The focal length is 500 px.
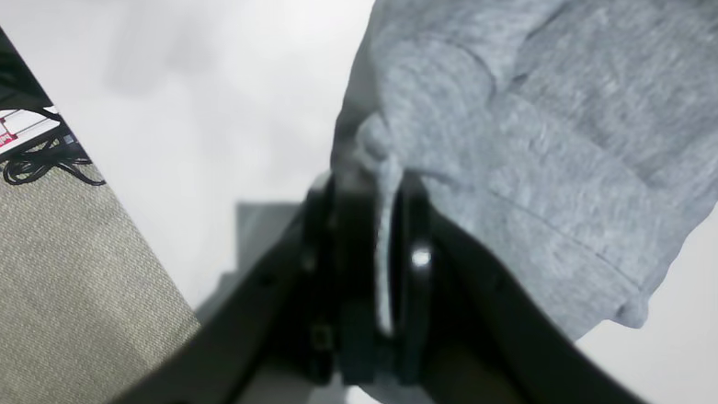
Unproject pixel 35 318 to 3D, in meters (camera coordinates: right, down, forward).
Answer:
(-0.633, 0.230, 0.991)

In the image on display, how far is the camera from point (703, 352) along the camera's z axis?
28.7 cm

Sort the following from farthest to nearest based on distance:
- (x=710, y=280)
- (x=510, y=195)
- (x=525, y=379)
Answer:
(x=710, y=280), (x=510, y=195), (x=525, y=379)

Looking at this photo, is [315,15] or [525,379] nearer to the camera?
[525,379]

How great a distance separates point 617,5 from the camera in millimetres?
204

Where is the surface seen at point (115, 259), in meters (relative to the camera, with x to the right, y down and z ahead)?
(-0.465, 0.110, 0.974)

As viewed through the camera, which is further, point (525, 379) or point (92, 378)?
point (92, 378)

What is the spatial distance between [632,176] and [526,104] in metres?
0.059

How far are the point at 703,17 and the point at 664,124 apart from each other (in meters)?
0.045

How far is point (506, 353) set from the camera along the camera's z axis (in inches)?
2.60

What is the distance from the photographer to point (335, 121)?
0.238m

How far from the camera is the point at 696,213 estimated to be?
225 millimetres

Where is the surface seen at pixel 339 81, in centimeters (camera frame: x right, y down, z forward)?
(-0.8, -5.4, 23.4)

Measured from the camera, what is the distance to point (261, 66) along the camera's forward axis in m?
0.230

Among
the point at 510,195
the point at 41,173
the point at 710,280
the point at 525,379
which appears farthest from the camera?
the point at 41,173

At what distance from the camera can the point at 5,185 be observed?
927 millimetres

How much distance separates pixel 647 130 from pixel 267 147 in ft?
0.552

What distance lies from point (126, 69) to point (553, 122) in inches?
7.21

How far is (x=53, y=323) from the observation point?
0.995 meters

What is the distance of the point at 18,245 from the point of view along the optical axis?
955 millimetres

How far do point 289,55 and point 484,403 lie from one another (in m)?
0.190

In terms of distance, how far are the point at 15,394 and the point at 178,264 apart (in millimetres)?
1056

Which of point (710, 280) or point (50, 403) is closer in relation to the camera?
point (710, 280)
